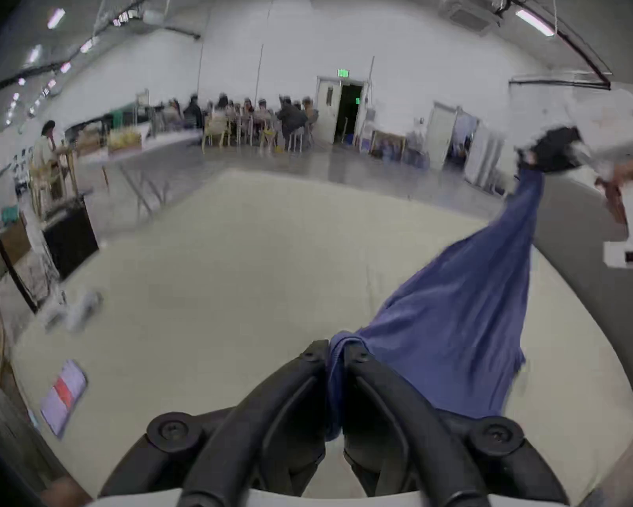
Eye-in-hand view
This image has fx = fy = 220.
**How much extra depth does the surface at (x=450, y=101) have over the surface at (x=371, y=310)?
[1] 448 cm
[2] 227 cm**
[1] 448 cm

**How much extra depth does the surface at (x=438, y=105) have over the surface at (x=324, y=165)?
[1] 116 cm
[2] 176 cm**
[1] 116 cm

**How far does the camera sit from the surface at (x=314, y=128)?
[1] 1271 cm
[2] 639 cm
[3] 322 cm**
[2] 639 cm

